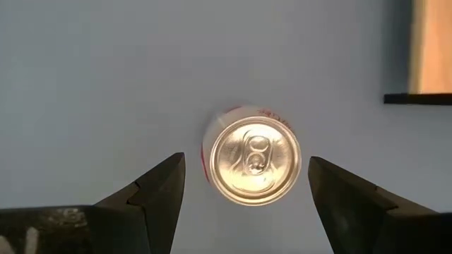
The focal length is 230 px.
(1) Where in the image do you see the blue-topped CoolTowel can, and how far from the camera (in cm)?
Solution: Not in the image
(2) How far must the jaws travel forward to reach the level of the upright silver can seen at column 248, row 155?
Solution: Roughly 2.2 cm
